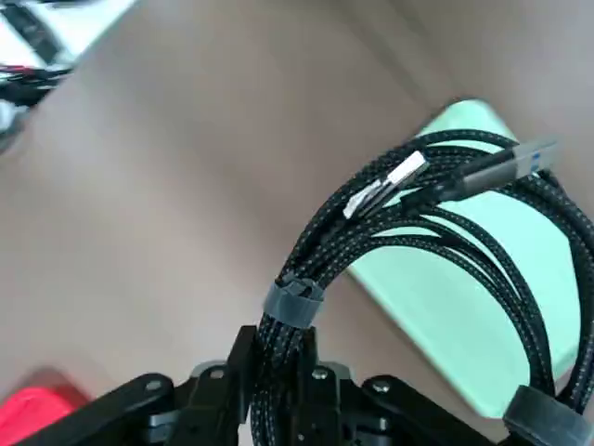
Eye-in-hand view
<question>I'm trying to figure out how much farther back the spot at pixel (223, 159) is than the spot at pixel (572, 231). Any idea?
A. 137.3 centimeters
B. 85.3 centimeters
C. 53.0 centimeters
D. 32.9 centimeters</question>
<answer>D</answer>
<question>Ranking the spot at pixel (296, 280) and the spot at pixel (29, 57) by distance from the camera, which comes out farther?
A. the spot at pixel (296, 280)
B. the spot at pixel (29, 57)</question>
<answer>B</answer>
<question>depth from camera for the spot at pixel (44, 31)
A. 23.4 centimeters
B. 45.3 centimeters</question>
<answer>B</answer>
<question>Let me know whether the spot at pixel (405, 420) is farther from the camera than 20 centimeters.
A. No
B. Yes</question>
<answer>A</answer>
